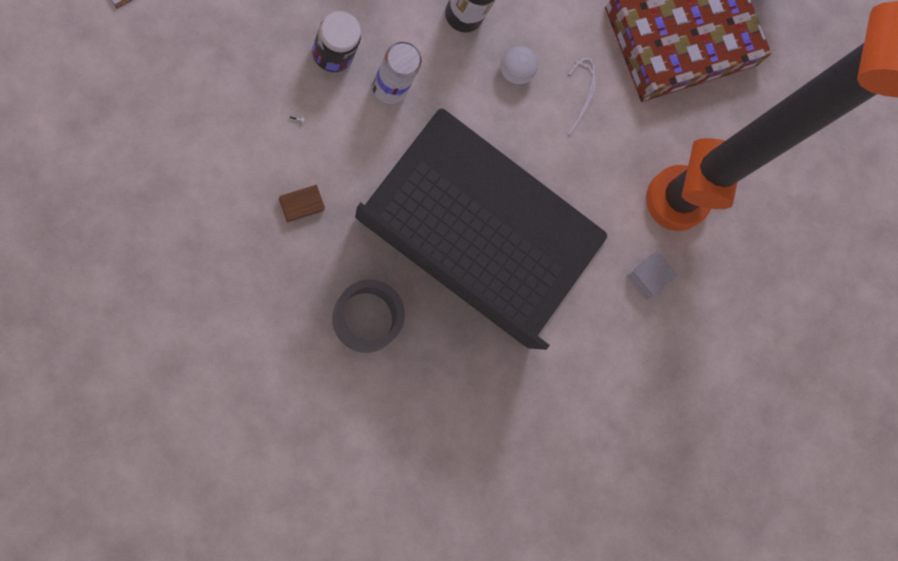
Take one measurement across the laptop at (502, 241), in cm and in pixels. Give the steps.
True size: about 31.7 cm
Edge pixels: (397, 162), (568, 291)
Apparent size = sqrt((568 - 397)^2 + (291 - 162)^2) = 214 px
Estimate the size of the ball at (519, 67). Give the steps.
True size: about 5.5 cm
Edge pixels: (519, 46), (519, 83)
Apparent size = 83 - 46 = 37 px
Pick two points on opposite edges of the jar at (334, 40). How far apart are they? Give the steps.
True size: about 6.1 cm
Edge pixels: (316, 34), (357, 48)
Apparent size = sqrt((357 - 316)^2 + (48 - 34)^2) = 43 px
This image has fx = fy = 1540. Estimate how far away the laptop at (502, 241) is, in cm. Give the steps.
Distance = focal length * true size / apparent size = 1540 * 31.7 / 214 = 228.1 cm
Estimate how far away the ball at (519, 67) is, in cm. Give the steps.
Distance = focal length * true size / apparent size = 1540 * 5.5 / 37 = 228.9 cm
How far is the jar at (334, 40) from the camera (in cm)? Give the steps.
Distance = focal length * true size / apparent size = 1540 * 6.1 / 43 = 218.5 cm
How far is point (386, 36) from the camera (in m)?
2.311
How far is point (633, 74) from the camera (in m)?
2.364
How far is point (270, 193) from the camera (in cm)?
223.2
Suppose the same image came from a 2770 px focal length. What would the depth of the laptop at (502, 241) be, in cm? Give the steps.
Distance = focal length * true size / apparent size = 2770 * 31.7 / 214 = 410.3 cm
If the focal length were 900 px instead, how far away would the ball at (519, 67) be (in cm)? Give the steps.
Distance = focal length * true size / apparent size = 900 * 5.5 / 37 = 133.8 cm
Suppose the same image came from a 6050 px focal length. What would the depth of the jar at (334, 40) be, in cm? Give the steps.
Distance = focal length * true size / apparent size = 6050 * 6.1 / 43 = 858.3 cm
